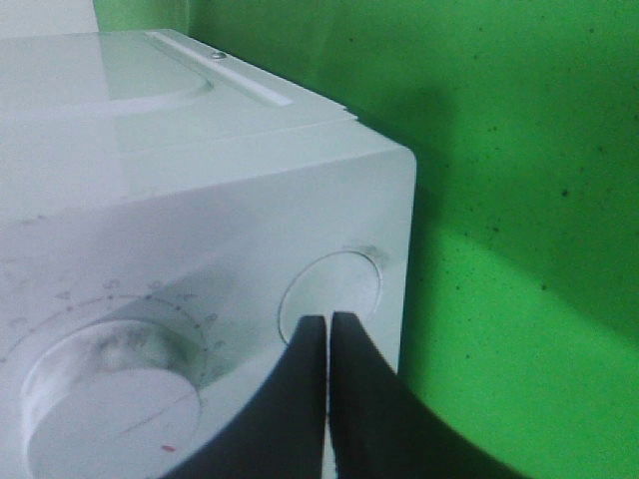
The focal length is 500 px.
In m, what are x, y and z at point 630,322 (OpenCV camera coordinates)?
(0.071, 0.023, 0.116)

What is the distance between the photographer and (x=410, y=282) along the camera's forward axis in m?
0.186

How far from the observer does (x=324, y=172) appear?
0.424ft

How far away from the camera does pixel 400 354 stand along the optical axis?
201 mm

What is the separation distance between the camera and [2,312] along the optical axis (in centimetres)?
10.3

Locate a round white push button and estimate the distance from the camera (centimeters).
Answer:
(339, 280), 14.5 centimeters

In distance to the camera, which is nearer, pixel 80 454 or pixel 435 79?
pixel 80 454

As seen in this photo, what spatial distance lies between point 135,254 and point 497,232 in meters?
0.098

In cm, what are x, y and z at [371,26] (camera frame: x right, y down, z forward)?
(1.8, -6.7, 17.1)

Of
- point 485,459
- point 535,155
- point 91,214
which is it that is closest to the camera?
point 485,459

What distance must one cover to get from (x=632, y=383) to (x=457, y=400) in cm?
7.0

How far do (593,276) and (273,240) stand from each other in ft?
0.258

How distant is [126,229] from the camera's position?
0.358 ft

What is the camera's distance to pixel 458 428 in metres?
0.181

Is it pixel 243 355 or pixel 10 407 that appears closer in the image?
pixel 10 407

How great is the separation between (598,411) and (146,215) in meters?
0.122

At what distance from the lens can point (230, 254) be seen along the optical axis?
0.124 m

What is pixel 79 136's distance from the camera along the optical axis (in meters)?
0.142
